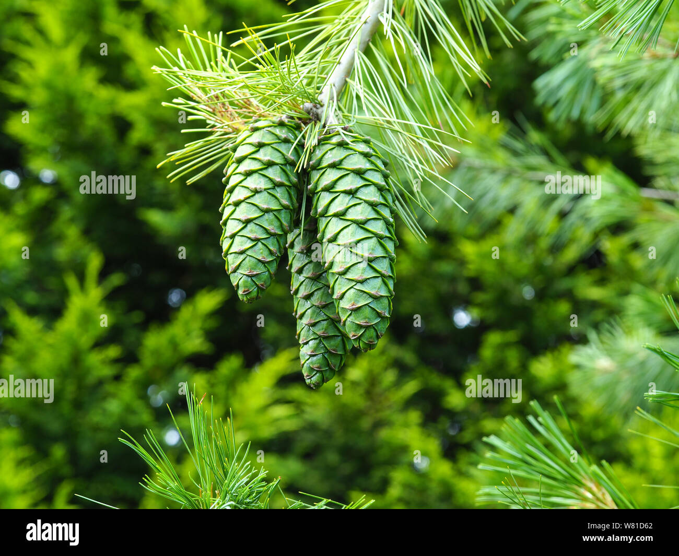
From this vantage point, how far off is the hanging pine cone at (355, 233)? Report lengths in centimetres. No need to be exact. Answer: 53 cm
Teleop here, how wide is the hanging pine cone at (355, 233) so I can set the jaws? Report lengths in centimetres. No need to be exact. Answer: 5 cm
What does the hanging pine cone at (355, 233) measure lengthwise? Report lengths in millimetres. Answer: 137 mm
